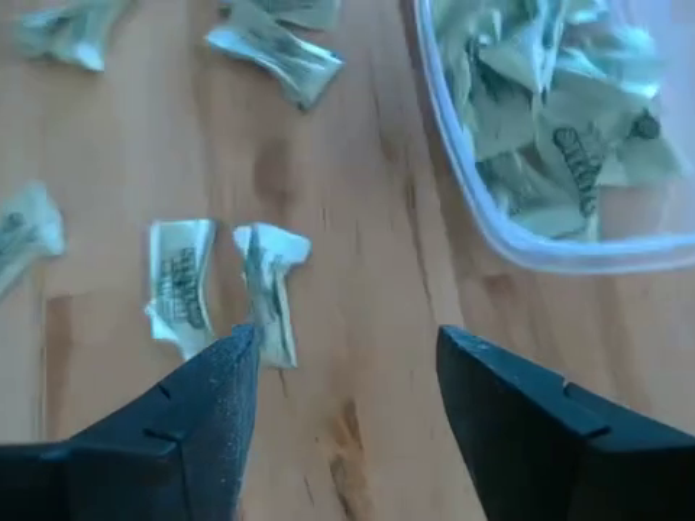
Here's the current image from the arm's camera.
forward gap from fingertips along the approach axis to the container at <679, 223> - 6.6 centimetres
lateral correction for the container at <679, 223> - right
